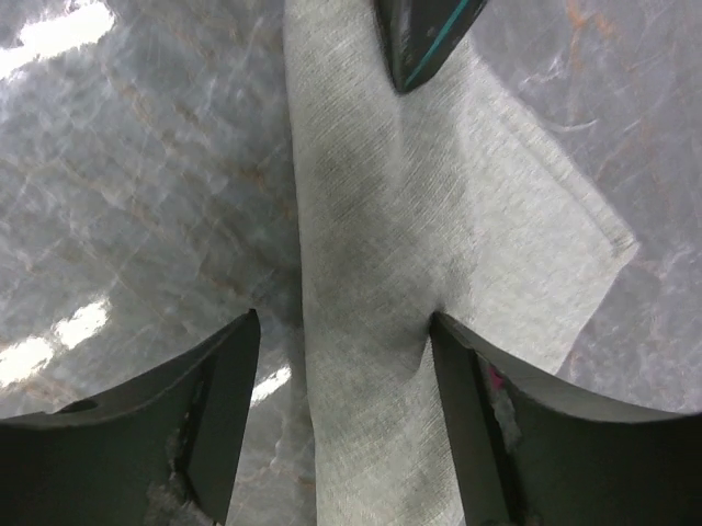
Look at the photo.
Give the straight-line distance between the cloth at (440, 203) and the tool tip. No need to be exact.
about 5cm
